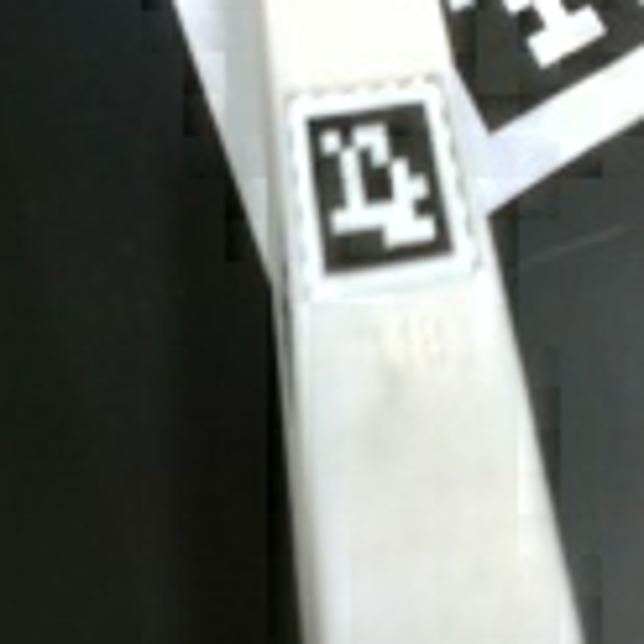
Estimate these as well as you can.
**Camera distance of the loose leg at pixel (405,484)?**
~0.103 m.

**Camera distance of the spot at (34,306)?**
~0.156 m.

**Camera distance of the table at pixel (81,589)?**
~0.133 m.

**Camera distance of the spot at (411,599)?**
~0.097 m.

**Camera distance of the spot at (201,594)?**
~0.133 m.

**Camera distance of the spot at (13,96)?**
~0.178 m.

